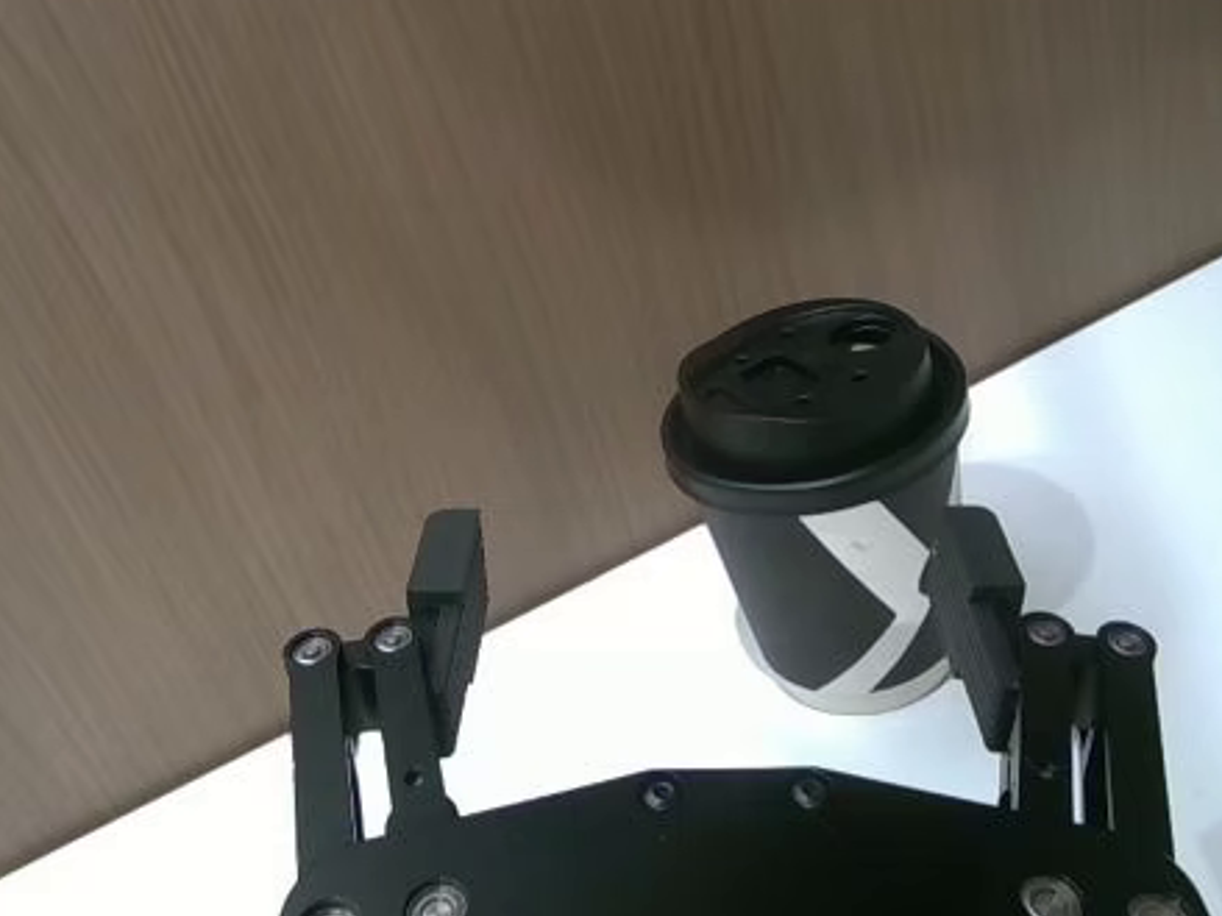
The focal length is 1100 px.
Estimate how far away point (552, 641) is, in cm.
40.0
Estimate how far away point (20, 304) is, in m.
0.32
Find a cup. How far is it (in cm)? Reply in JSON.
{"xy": [814, 427], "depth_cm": 28.3}
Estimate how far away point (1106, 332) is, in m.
0.49
